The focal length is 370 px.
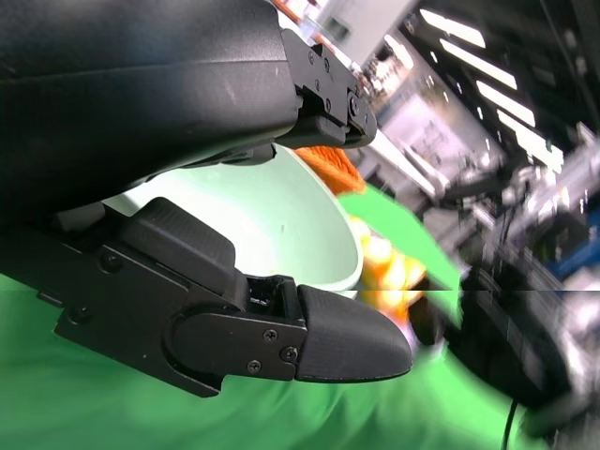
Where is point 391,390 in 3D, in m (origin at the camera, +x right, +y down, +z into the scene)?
(0.076, 0.148, 0.328)

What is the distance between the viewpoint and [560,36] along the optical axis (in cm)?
424.1

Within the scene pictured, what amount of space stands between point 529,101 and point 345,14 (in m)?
4.92

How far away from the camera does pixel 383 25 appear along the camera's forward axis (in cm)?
124.1

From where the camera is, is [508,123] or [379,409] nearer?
[379,409]

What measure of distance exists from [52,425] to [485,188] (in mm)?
2073

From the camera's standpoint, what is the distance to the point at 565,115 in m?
4.95

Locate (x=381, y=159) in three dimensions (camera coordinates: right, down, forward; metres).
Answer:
(0.265, -0.236, 1.303)

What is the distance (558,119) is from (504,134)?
675mm

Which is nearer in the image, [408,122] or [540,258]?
[540,258]

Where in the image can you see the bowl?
(282,216)

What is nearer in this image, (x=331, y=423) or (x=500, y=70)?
(x=331, y=423)

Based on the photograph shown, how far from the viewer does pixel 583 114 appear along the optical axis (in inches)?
189.45

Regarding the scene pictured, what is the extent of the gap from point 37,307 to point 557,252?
140.39 inches

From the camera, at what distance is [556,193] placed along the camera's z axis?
2394mm

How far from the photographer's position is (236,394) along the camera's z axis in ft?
0.72

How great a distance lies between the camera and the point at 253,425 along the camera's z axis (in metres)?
0.21

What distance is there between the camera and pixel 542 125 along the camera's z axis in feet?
16.69
